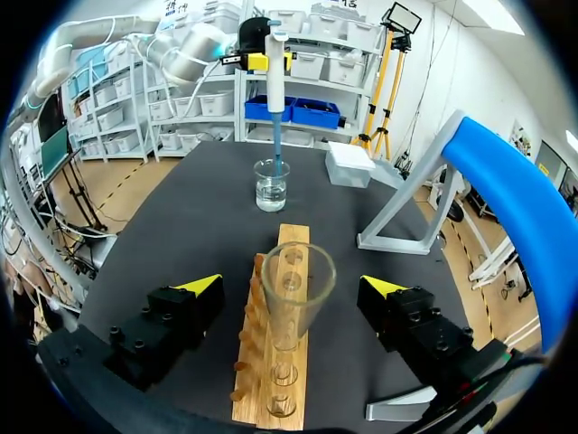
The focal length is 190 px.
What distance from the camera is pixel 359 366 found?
170 mm

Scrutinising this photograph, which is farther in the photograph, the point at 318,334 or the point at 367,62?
the point at 367,62

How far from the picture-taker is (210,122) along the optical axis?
1.892 m

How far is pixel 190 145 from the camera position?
70.26 inches

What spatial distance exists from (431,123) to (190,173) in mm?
2738

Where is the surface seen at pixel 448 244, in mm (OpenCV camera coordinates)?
(1564, 338, 1419)

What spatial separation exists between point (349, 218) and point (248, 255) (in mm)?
211

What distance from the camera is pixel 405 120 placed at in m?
1.877

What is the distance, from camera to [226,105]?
158.5 cm

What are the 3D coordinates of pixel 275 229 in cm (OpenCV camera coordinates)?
(-3.0, 3.2, 33.7)

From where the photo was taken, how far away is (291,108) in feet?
4.912

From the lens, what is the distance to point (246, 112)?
1.522 m

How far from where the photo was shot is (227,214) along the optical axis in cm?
35.1

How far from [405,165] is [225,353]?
273.9 cm

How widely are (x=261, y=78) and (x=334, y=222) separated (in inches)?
60.18

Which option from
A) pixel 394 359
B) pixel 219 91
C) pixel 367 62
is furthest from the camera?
pixel 219 91

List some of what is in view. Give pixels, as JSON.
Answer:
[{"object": "test tube", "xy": [297, 293]}]

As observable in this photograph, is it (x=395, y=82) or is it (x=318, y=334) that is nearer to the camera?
(x=318, y=334)
